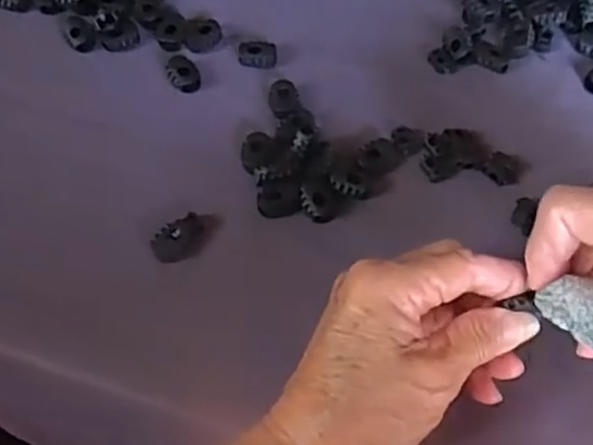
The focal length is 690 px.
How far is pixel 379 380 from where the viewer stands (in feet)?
0.828

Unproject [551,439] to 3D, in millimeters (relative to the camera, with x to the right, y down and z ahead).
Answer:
(112, 95, 302)

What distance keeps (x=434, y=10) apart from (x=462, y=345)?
9.29 inches

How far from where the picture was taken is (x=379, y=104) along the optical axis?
15.53 inches

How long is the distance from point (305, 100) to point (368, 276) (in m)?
0.154

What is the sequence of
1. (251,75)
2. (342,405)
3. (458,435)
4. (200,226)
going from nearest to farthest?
(342,405) → (458,435) → (200,226) → (251,75)

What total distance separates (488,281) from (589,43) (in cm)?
19.8

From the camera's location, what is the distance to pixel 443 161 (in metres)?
0.368

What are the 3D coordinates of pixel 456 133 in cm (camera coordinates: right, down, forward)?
(8.7, -4.9, 37.5)

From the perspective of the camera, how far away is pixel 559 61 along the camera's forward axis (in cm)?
40.3

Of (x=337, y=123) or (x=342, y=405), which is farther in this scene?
(x=337, y=123)

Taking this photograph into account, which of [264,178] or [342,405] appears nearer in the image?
[342,405]

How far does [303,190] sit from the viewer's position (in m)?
0.356

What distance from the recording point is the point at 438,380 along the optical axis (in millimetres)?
259

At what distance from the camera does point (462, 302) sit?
0.997ft

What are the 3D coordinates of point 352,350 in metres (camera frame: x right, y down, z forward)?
(0.021, 0.048, 0.259)

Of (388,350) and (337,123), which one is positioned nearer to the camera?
(388,350)

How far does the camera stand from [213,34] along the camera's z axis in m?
0.412

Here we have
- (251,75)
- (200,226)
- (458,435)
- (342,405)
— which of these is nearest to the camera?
(342,405)

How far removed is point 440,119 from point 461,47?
0.152ft

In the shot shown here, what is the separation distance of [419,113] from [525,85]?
0.066 metres

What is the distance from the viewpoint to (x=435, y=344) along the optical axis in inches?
10.70

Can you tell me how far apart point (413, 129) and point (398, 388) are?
0.562 feet
